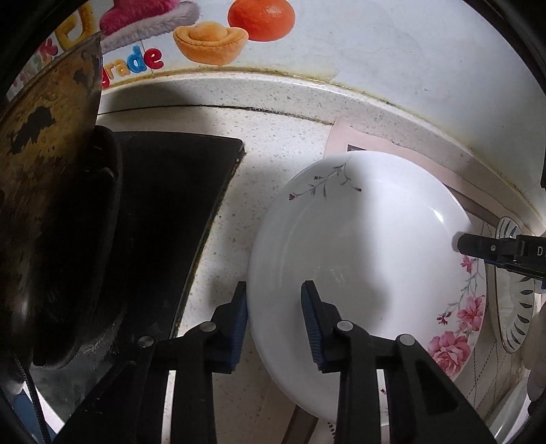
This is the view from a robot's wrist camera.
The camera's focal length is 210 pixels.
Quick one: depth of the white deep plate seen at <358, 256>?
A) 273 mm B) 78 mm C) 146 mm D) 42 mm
C
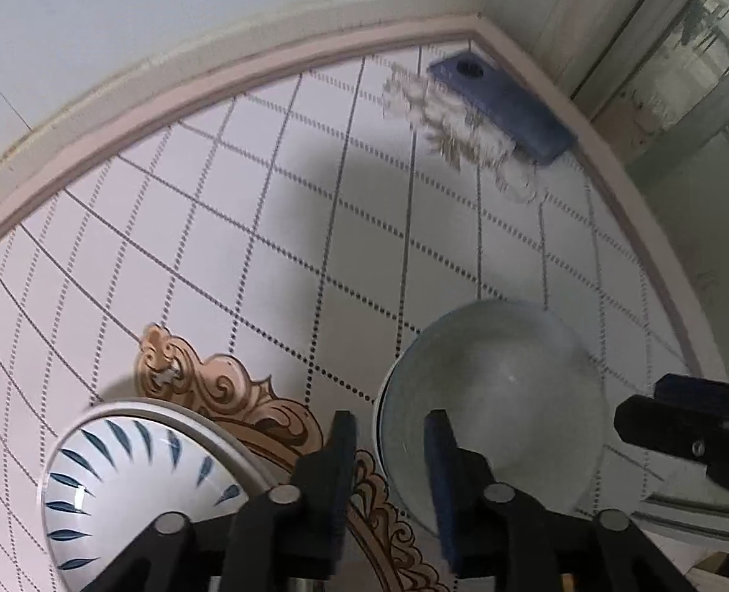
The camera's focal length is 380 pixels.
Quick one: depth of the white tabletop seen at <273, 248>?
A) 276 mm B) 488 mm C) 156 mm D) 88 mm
A
